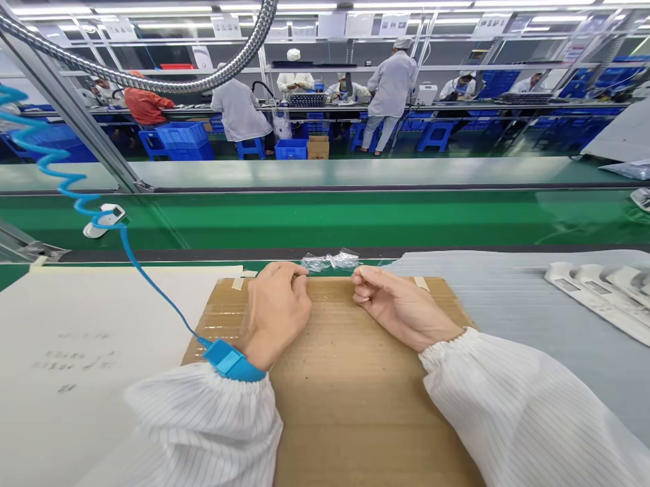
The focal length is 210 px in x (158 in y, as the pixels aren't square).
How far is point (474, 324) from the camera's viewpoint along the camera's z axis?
301mm

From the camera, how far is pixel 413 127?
4.198 metres

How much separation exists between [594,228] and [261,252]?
5.035ft

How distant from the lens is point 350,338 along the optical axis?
268mm

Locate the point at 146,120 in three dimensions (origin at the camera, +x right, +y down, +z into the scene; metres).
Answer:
(-2.645, -2.423, 2.847)

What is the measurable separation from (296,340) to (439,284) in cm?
24.4

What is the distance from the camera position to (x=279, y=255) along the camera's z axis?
14.85 inches

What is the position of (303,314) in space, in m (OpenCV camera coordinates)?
(-0.025, 0.106, 0.239)

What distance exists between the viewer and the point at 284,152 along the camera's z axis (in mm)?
2699

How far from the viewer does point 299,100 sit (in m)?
2.916

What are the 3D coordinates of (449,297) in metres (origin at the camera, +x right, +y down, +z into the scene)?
(0.181, 0.106, 0.332)

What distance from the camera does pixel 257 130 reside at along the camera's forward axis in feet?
9.053

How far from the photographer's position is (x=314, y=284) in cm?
32.9

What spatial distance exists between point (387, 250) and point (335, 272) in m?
0.121

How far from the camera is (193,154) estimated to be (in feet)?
9.390
